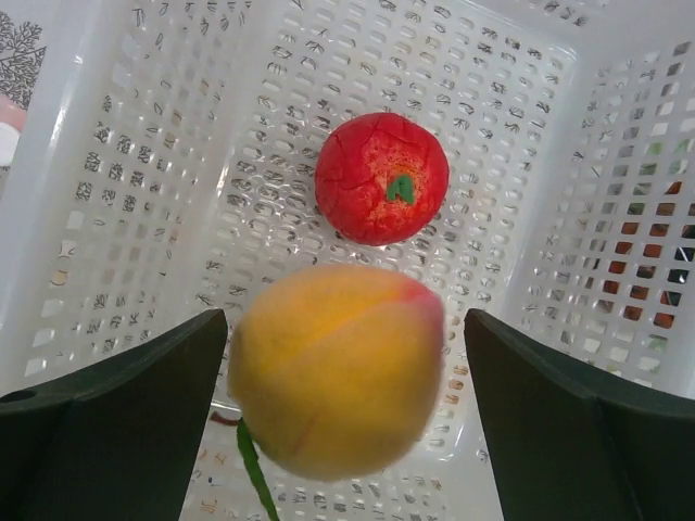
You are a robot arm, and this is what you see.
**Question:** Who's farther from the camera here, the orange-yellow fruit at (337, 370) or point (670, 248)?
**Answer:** point (670, 248)

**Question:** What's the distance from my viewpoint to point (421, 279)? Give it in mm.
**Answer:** 257 mm

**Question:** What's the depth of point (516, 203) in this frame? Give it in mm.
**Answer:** 268 mm

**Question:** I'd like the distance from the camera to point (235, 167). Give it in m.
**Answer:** 0.238 m

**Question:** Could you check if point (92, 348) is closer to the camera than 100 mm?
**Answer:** no

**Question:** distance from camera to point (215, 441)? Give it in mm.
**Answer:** 244 mm

